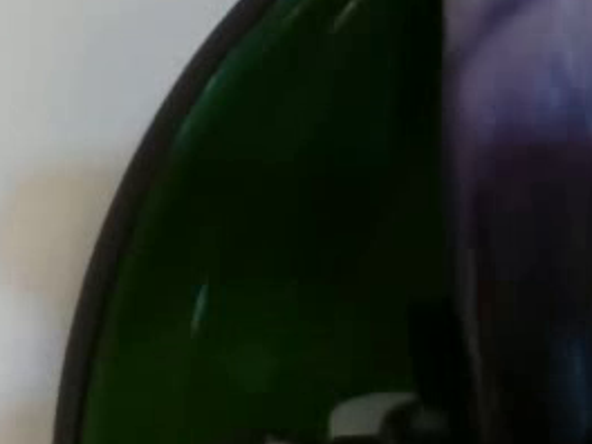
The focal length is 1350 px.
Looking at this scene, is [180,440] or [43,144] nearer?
[180,440]

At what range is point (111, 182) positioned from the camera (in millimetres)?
245

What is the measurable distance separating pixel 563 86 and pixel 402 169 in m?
0.073

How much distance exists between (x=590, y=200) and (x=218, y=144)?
0.074m

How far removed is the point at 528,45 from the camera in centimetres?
15.7

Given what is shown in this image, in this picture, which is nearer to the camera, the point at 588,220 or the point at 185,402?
the point at 588,220

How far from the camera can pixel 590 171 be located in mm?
157

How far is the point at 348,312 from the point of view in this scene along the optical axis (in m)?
0.230

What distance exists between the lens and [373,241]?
229mm

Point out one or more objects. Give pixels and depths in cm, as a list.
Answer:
- eggplant (550, 117): 15.7 cm

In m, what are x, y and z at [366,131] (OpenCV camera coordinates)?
(0.012, -0.015, 0.225)

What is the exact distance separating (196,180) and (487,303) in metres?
0.068

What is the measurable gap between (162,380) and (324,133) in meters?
0.048

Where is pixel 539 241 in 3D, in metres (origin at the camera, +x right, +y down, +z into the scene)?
(0.028, 0.002, 0.159)

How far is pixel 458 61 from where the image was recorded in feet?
0.535

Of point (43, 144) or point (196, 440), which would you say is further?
point (43, 144)

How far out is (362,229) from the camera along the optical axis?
0.229 m

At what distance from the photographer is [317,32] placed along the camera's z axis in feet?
0.703
